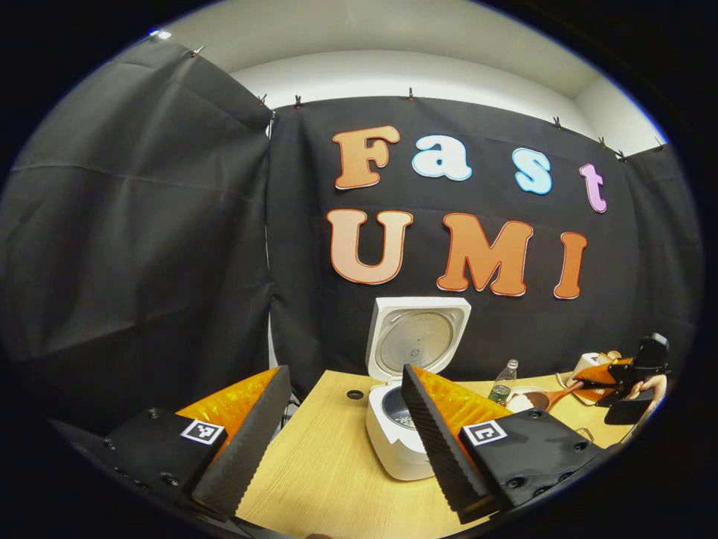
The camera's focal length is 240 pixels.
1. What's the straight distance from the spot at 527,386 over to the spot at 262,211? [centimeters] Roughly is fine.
140
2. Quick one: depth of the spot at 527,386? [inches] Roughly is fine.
26
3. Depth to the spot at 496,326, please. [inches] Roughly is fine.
31
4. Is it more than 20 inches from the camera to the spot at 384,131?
Yes
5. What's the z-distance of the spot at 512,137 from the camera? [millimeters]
720
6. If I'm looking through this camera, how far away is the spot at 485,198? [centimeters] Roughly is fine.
78
